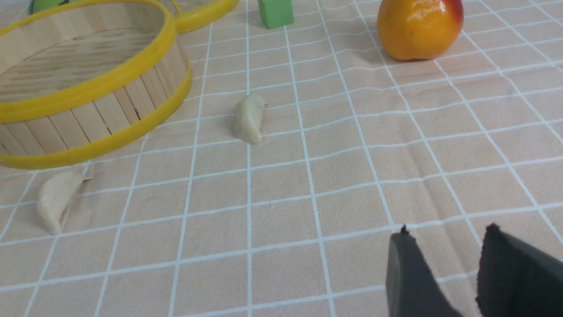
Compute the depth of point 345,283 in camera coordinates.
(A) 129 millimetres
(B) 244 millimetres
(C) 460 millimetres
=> (B)
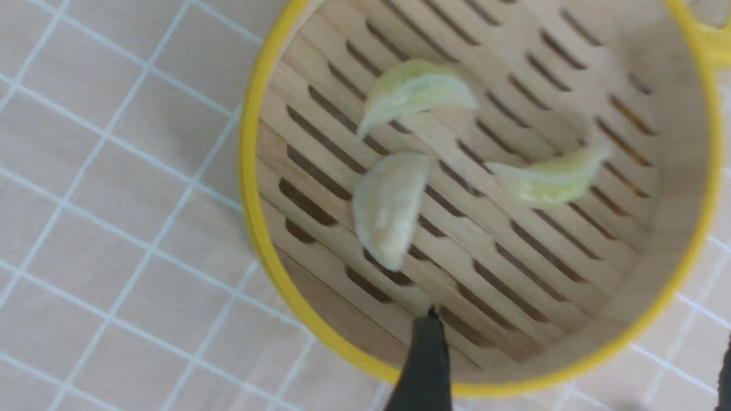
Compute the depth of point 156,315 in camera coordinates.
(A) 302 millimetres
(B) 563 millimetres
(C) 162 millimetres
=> (A)
